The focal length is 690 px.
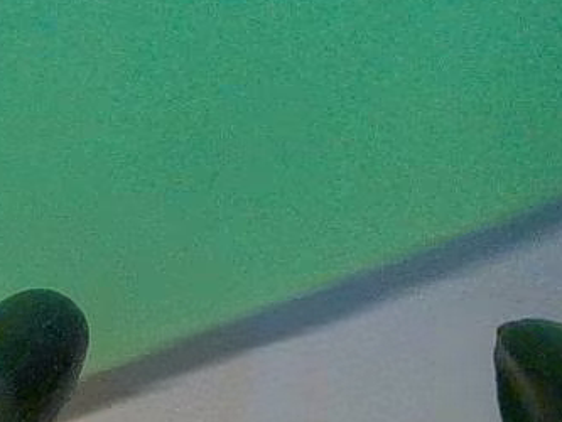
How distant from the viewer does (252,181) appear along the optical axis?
0.261 m

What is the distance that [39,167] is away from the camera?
0.707ft

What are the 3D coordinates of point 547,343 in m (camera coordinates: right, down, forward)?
(0.035, 0.018, 0.091)

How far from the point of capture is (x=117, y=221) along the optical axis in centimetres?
23.8

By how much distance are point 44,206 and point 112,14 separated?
6.5 centimetres

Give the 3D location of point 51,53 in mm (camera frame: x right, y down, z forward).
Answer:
(-68, -47, 203)

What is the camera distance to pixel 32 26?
0.647ft

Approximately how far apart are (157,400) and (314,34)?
0.169 m

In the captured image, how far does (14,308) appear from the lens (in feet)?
0.296

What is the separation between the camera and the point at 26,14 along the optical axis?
195 mm

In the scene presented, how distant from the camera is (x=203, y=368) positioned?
0.304 m

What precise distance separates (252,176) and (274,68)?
0.041 meters

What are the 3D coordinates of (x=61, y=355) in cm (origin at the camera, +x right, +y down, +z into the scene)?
(-3.0, 2.0, 9.0)

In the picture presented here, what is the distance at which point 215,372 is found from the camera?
0.309 metres

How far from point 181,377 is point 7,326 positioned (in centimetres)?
22.4

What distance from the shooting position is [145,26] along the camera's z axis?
21.5 centimetres

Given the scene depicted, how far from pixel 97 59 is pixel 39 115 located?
0.97 inches
